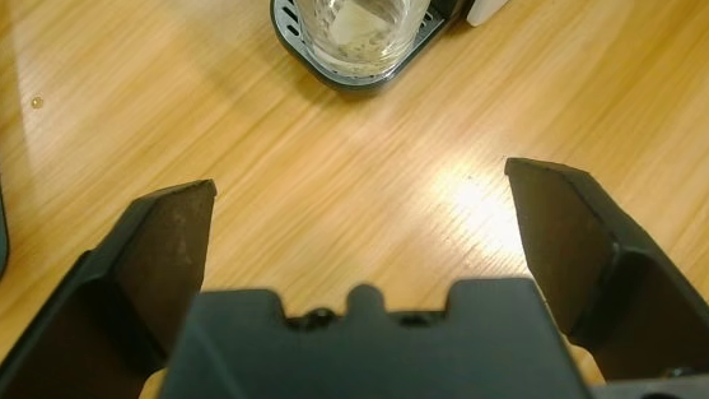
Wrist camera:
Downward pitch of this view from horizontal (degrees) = 80
